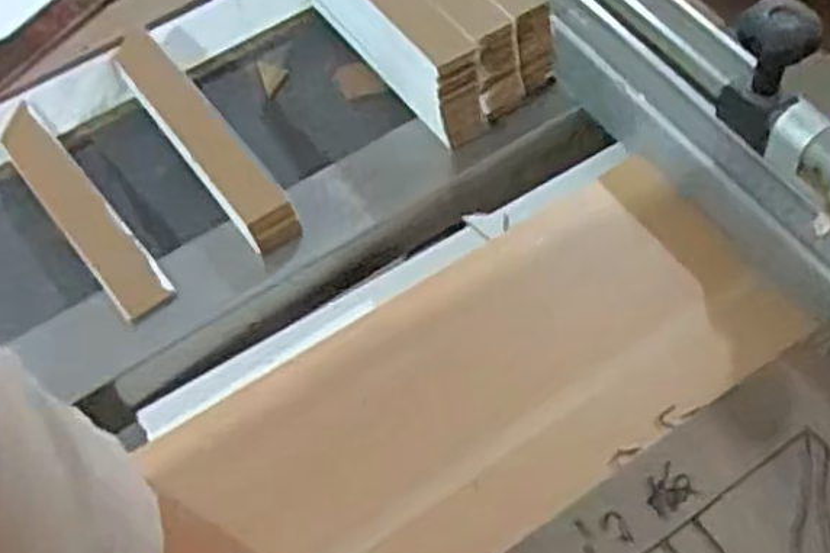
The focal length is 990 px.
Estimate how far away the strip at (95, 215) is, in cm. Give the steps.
Opposite edges: (9, 117), (155, 311)
Physical size ≈ 17.6 cm
Size in the image = √((155 − 9)² + (311 − 117)²) = 243 px
Distance from the camera = focal length × physical size / size in the image = 990 × 17.6 / 243 = 71.7 cm
